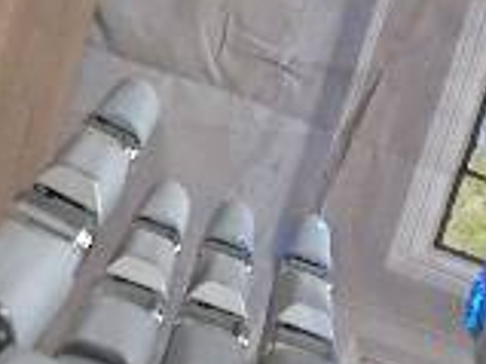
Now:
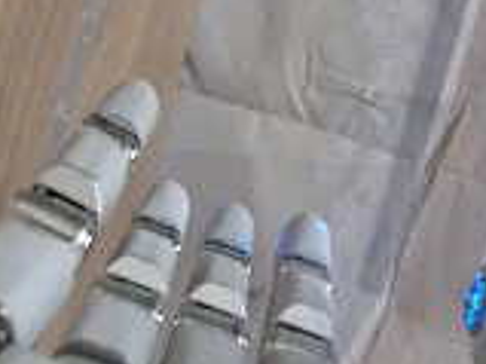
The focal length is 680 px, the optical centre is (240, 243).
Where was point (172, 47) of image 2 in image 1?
[74, 5]
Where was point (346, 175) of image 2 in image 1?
[260, 143]
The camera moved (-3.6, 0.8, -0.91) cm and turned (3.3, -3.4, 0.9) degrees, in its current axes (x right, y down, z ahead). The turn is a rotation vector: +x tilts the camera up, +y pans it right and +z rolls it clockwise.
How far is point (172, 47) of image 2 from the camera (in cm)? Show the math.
In image 1: (74, 5)
Lens distortion: small, but non-square pixels can throw off triangulation
Depth by eye ≈ 45.2 cm
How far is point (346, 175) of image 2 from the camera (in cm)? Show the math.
In image 1: (260, 143)
Lens distortion: small, but non-square pixels can throw off triangulation
Depth by eye ≈ 51.0 cm
